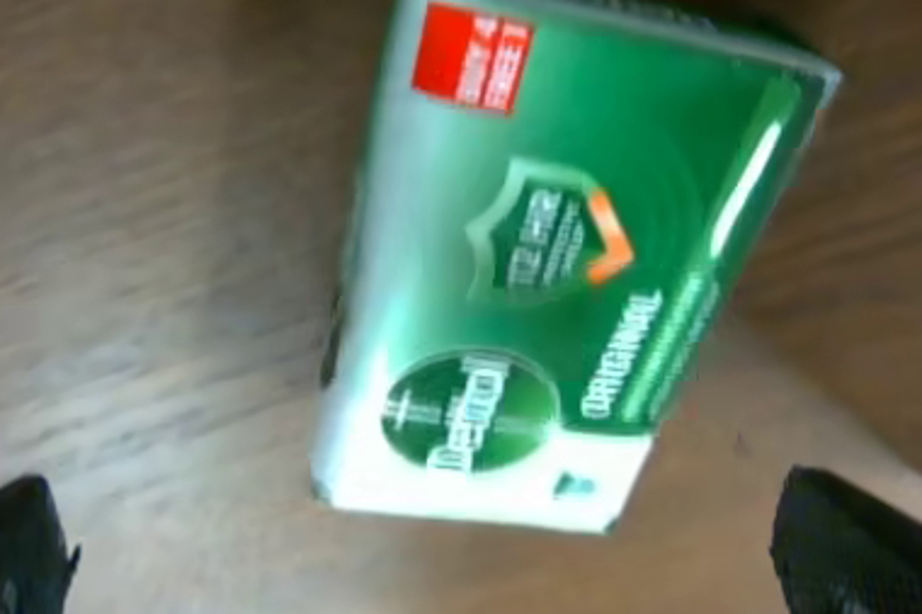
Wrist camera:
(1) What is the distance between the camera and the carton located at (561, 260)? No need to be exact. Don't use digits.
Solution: One hundred four millimetres.
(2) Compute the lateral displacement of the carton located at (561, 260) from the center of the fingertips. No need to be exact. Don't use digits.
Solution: Eighteen millimetres right.
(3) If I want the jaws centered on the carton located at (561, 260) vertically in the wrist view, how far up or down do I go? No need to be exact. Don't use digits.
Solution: Twenty-three millimetres up.
